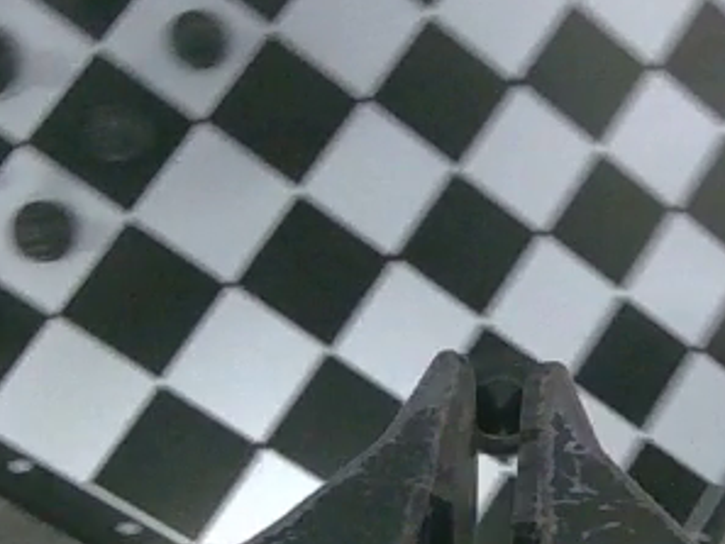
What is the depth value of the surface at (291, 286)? 30.0 cm
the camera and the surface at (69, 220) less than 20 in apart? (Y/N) Y
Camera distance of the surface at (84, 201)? 29.1 cm
